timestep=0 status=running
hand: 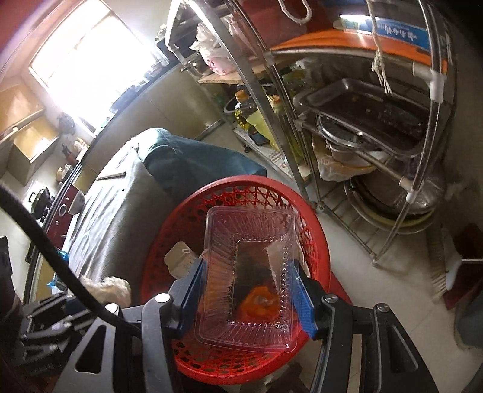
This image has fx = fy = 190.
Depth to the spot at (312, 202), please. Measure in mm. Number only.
691
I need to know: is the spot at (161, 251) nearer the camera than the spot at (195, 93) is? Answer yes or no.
Yes
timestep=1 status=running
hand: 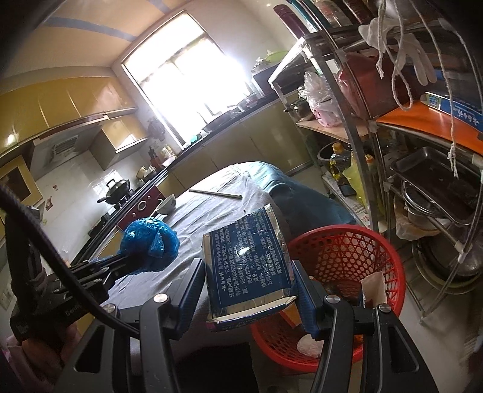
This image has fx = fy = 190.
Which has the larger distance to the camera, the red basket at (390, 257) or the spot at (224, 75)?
spot at (224, 75)
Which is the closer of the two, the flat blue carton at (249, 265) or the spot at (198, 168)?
flat blue carton at (249, 265)
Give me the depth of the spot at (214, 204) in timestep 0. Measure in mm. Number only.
266
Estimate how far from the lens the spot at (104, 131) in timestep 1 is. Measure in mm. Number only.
1348
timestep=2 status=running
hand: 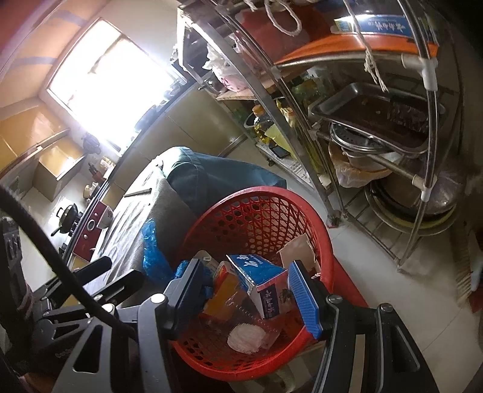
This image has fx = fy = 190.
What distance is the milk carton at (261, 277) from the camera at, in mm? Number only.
172
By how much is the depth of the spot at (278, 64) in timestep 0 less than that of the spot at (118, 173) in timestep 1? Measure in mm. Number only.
1476
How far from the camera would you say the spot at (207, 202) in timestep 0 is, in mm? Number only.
263
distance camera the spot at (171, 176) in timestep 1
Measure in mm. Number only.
1749
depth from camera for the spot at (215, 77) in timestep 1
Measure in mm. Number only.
1781
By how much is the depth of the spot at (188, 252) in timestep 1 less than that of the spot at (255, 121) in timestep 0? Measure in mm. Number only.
140
